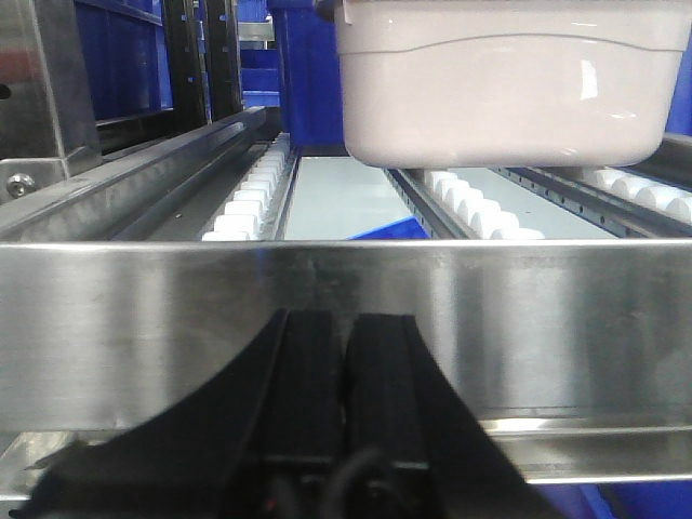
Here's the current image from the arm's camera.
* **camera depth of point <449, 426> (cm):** 8
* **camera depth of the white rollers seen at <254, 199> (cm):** 44
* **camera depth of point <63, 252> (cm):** 19
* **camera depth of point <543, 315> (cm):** 20
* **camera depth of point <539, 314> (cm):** 19
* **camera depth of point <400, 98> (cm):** 42
